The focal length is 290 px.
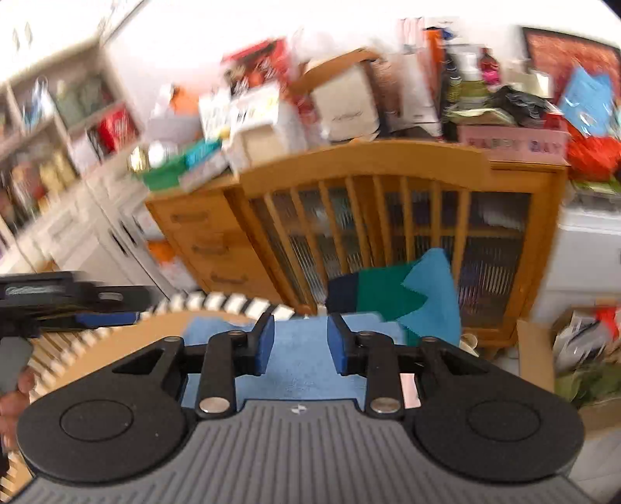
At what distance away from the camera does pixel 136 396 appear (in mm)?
53

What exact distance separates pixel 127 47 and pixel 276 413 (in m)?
1.506

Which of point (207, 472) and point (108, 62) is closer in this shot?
point (207, 472)

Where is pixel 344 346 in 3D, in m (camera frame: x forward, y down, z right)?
(0.094, 0.031, 0.015)

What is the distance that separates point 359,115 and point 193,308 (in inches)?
17.57

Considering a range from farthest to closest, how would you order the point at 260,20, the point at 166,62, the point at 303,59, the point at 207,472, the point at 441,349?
the point at 166,62 > the point at 260,20 > the point at 303,59 > the point at 441,349 > the point at 207,472

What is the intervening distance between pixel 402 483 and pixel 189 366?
0.236 feet

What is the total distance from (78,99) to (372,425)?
1539mm

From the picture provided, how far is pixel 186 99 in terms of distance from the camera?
0.738 metres

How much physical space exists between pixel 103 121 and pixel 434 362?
1.456m

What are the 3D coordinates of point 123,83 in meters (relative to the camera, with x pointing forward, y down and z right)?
(1.024, -0.847, -0.872)

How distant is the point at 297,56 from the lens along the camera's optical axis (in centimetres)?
53.0

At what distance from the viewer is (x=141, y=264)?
117.3 centimetres

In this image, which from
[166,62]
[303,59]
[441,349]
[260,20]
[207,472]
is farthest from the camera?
[166,62]

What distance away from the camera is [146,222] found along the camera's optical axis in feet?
3.568

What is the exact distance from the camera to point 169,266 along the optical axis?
1.193 m

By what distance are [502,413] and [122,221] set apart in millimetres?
1348

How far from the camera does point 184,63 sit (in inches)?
35.59

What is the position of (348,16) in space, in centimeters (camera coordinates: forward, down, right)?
(51.3, -57.9, 11.3)

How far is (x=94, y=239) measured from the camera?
0.978 meters

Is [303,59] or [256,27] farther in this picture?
[256,27]

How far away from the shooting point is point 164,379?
0.208 ft
